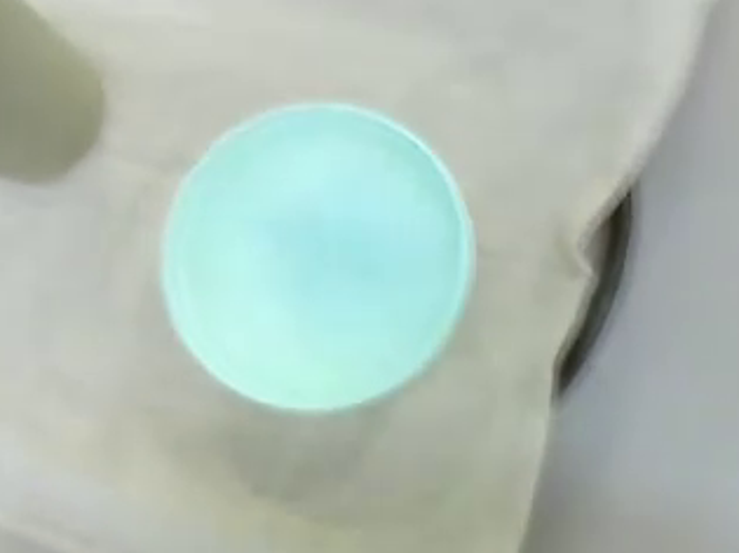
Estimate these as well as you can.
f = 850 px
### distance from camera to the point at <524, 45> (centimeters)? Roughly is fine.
It's about 35 cm away.

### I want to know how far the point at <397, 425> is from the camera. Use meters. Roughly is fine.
That's 0.34 m.

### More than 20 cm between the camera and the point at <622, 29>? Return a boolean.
True

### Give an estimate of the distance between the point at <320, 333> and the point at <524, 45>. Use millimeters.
Around 151 mm.

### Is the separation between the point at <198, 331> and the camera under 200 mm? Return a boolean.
False

